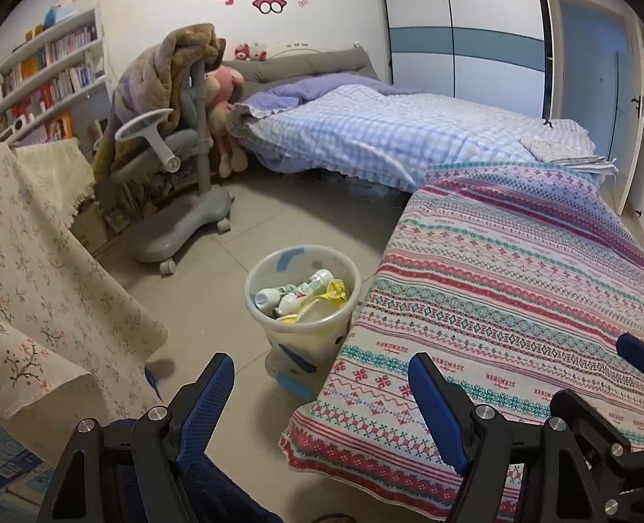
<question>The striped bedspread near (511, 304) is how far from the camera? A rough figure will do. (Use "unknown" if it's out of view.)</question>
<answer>0.32 m.</answer>
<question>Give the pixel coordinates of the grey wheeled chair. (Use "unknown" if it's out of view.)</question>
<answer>(168, 230)</answer>
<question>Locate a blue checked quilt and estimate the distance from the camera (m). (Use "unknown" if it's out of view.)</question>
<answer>(376, 129), 0.82 m</answer>
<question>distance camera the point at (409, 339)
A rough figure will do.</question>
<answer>0.31 m.</answer>
